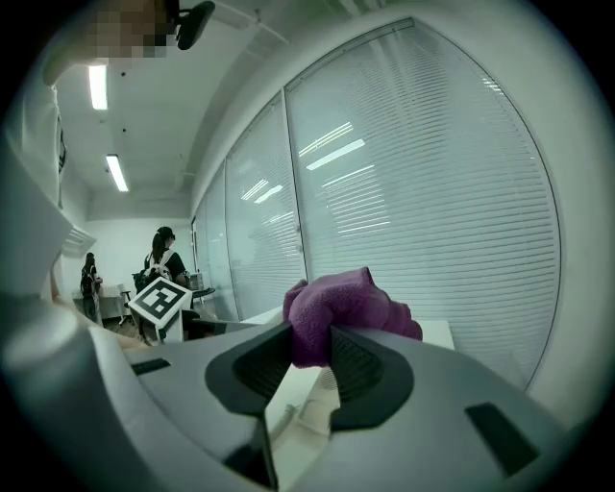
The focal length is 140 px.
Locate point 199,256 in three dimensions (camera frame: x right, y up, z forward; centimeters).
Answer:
(-253.4, -18.0, 291.0)

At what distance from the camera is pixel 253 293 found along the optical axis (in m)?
1.178

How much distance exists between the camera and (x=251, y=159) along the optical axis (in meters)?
1.126

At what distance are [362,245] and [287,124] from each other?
0.928 meters

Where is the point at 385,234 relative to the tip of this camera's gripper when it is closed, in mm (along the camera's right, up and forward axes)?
(303, 104, 407)

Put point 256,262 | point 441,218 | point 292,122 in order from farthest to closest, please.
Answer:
1. point 256,262
2. point 292,122
3. point 441,218

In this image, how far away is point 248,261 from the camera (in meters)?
1.193

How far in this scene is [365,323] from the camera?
0.097 metres

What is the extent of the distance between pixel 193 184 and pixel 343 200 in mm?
4563

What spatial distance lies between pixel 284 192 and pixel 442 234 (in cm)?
80.8

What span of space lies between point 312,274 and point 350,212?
1.209 ft

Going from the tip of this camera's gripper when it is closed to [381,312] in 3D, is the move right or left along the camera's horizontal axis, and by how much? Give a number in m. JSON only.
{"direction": "right", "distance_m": 0.064}

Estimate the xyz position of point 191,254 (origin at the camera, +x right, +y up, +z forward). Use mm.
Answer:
(-3425, -171, 3588)

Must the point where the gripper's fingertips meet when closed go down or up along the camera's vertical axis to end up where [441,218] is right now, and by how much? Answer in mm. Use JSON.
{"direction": "up", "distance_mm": 153}

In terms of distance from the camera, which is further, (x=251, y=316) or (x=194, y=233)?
(x=194, y=233)

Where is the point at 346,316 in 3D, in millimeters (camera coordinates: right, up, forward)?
(28, -50, 98)

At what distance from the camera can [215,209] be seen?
178.5cm

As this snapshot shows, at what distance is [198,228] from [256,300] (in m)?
2.799

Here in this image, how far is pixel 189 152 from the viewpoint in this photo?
224.3cm

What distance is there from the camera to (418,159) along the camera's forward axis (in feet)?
1.319

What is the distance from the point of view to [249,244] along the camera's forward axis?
116.4 centimetres

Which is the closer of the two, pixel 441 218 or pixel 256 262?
pixel 441 218

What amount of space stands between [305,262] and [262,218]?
499 mm

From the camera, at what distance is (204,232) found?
237.2 centimetres

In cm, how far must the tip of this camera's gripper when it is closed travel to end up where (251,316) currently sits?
139.9

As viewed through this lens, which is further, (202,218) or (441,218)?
(202,218)

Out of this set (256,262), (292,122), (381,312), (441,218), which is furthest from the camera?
(256,262)
